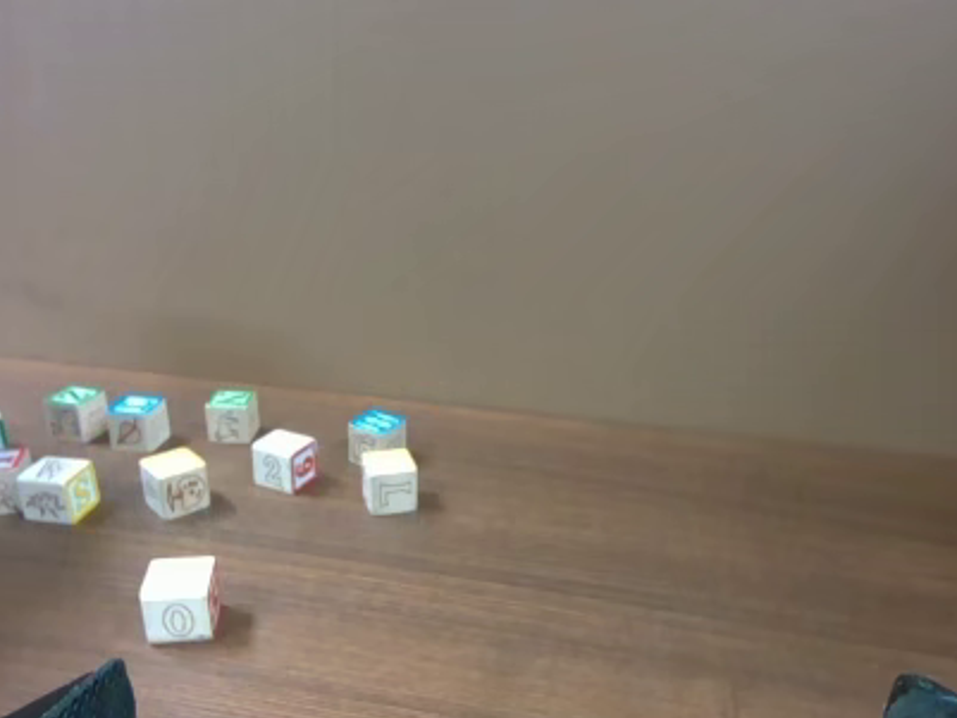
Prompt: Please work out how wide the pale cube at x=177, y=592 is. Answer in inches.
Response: ~1.3 inches

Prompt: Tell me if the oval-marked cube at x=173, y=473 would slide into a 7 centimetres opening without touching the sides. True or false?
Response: true

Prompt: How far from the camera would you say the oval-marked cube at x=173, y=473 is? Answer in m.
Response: ~0.458 metres

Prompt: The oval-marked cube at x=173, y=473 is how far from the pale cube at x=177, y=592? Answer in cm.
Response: ~12.0 centimetres

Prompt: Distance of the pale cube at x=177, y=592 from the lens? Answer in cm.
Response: ~35.9 centimetres

